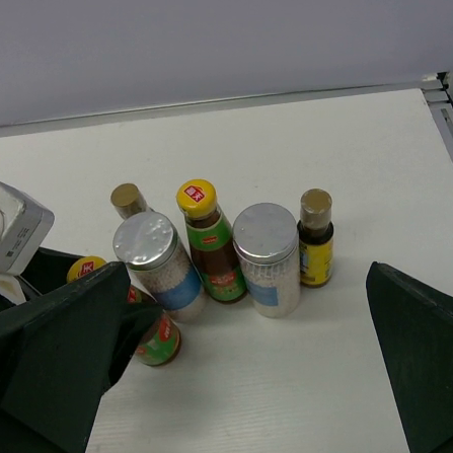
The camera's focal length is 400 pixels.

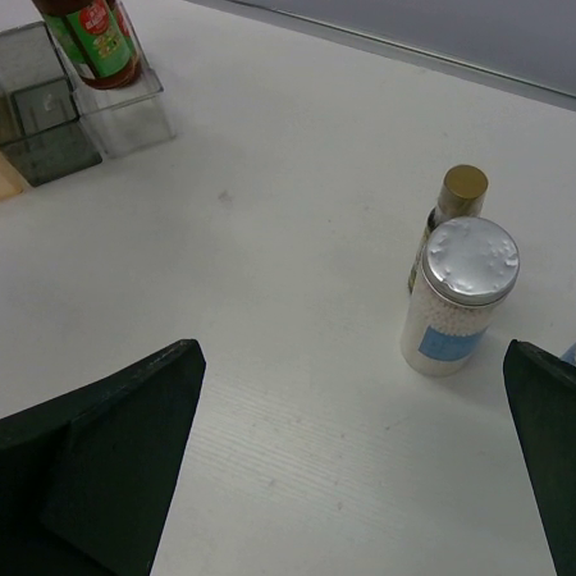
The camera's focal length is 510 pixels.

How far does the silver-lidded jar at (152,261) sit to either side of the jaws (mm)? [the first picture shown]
Left: 81 millimeters

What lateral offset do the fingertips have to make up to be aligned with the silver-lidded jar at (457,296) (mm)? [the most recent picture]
Right: 62 millimeters

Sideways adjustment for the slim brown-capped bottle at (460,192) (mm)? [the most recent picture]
Right: 68 millimeters

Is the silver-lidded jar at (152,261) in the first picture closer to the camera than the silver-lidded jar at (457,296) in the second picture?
No

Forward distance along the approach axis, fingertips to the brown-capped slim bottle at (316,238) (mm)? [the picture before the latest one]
~152 millimeters

